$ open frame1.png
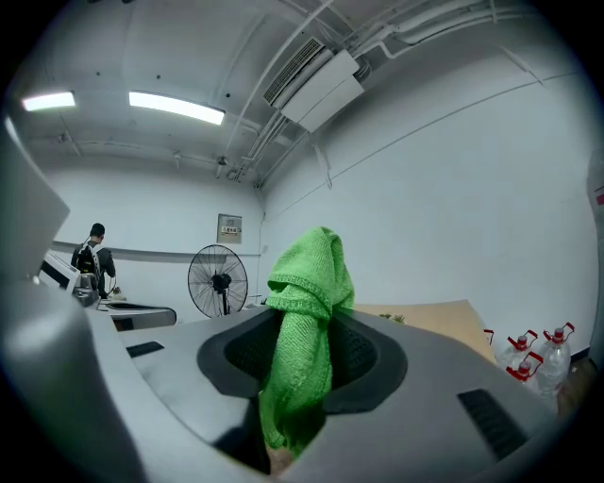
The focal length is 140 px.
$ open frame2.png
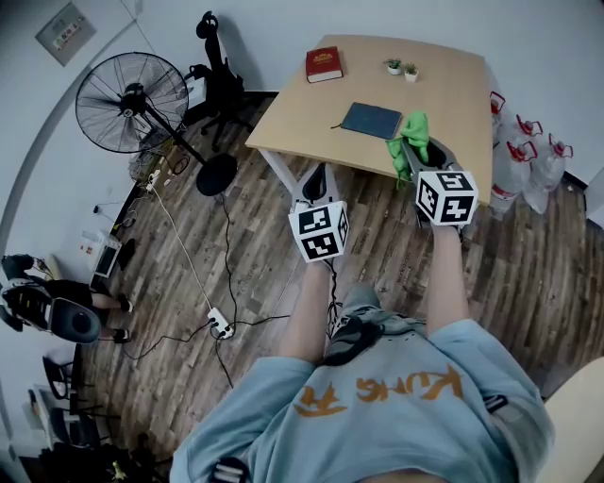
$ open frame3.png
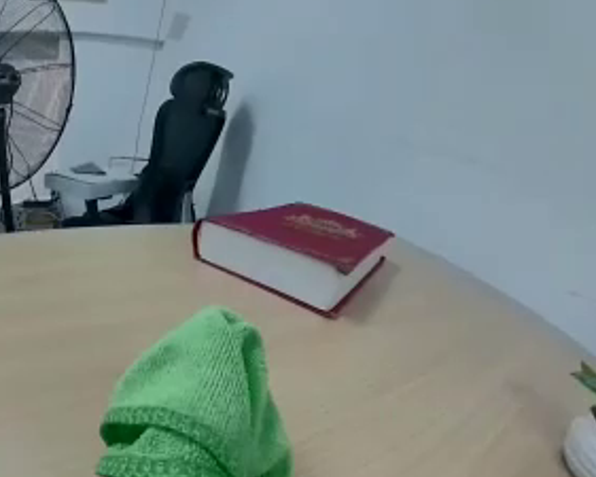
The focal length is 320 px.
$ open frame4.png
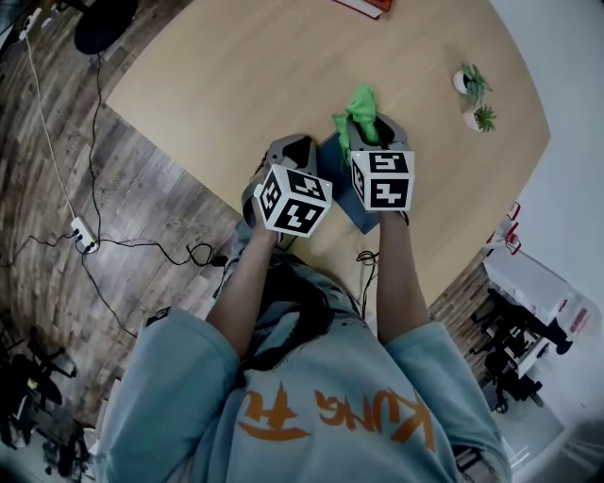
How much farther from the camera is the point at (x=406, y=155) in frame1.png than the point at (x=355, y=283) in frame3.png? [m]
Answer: 0.59 meters
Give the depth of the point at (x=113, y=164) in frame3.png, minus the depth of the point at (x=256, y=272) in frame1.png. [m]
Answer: -0.68 meters
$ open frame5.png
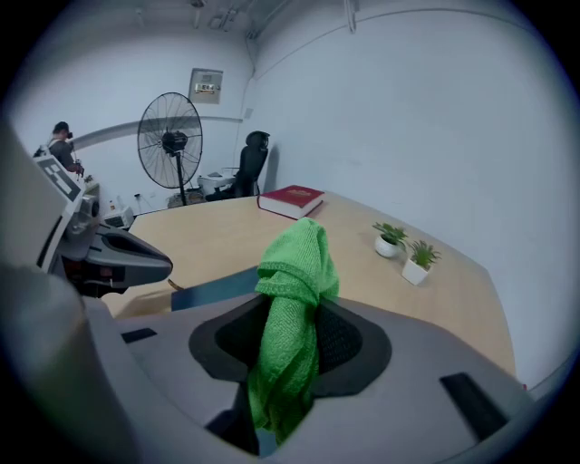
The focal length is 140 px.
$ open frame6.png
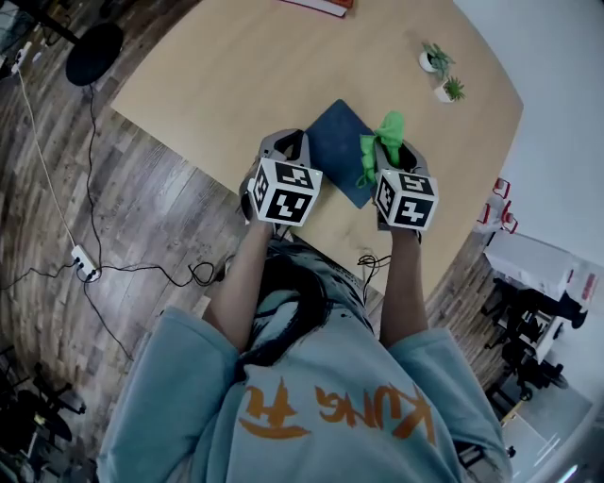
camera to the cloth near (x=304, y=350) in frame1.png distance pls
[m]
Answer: 0.07 meters
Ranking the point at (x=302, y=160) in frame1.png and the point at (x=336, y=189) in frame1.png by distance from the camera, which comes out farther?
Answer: the point at (x=302, y=160) in frame1.png
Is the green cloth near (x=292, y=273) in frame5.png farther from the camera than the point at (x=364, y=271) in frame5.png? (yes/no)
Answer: no
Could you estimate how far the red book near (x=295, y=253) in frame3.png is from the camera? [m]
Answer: 0.31 meters
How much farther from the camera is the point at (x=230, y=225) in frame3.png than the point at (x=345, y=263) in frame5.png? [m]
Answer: 0.06 meters
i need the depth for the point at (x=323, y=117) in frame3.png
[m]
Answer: 1.13 meters
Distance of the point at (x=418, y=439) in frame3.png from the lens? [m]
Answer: 0.18 meters
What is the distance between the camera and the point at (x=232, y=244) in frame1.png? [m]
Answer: 2.54 meters
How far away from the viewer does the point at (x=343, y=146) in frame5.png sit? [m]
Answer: 0.80 meters
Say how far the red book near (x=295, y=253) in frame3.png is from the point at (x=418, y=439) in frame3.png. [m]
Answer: 0.19 meters
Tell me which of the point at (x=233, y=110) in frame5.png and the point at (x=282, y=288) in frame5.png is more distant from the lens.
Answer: the point at (x=233, y=110) in frame5.png
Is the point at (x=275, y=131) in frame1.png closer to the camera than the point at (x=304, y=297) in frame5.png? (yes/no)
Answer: no
